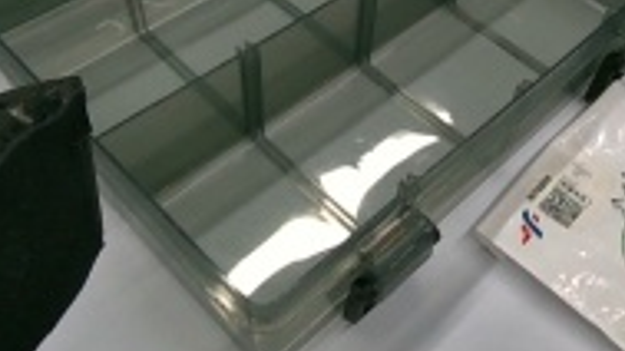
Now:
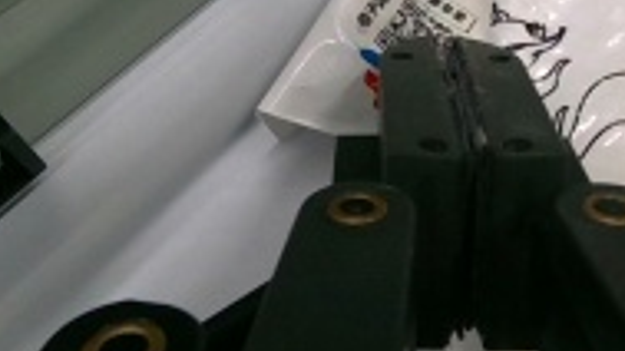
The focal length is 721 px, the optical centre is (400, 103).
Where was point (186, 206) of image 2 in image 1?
[479, 292]
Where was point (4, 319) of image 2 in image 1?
[398, 341]
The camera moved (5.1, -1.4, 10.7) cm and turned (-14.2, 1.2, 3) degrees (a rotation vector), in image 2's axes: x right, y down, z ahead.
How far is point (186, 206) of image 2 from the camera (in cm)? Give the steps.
Match in image 1: (479, 292)
Lens distortion: small
Without the rotation = (479, 292) rotated by (14.2, -1.2, -3) degrees = (466, 105)
Parallax in x = 466 − 186 = 280 px
Pixels from centre = 466 − 400 = 66 px
Depth = (focal length × move right − pixels from centre × move ahead) ÷ parallax = (721 × 5.1 − 66 × 10.7) ÷ 280 = (3677.1 − 706.2) ÷ 280 = 2970.9 ÷ 280 = 10.6 cm
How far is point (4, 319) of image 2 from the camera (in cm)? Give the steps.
Match in image 1: (398, 341)
Lens distortion: small
Without the rotation = (398, 341) rotated by (14.2, -1.2, -3) degrees = (391, 155)
Parallax in x = 391 − 4 = 387 px
Pixels from centre = 391 − 400 = -9 px
Depth = (focal length × move right − pixels from centre × move ahead) ÷ parallax = (721 × 5.1 − (-9) × 10.7) ÷ 387 = (3677.1 − (-96.3)) ÷ 387 = 3773.4 ÷ 387 = 9.8 cm
